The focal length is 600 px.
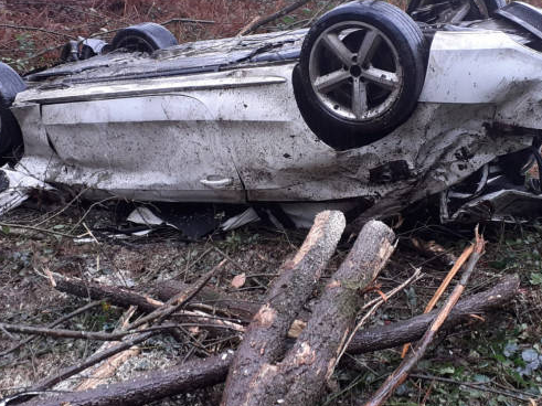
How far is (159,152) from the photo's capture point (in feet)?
13.4

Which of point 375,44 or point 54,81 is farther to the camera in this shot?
point 54,81

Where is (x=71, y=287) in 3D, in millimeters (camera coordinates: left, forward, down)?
(1073, 3339, 448)

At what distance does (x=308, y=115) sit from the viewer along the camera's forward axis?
340 cm

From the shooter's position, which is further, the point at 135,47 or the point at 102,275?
the point at 135,47

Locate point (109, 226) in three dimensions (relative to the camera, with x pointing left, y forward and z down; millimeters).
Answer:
(1211, 4620, 171)

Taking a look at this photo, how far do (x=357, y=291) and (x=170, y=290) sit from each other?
109 centimetres

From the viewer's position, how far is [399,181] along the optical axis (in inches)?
134

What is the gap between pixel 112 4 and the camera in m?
9.91

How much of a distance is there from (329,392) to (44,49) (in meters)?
6.53

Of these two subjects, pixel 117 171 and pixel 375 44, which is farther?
pixel 117 171

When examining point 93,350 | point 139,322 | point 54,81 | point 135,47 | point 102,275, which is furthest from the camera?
point 135,47

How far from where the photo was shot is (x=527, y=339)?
9.54 ft

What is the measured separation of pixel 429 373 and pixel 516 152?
1.57 metres

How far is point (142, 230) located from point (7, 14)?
634cm

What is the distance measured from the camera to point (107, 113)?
13.6 ft

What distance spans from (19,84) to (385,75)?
10.1 feet

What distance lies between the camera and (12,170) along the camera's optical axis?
15.6 feet

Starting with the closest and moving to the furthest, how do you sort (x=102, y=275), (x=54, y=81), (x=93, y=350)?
(x=93, y=350), (x=102, y=275), (x=54, y=81)

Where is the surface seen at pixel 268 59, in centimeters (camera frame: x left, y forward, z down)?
(1, 368, -90)

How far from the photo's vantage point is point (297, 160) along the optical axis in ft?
11.7

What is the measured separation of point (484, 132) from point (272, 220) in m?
1.52

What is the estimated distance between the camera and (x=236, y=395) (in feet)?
7.05
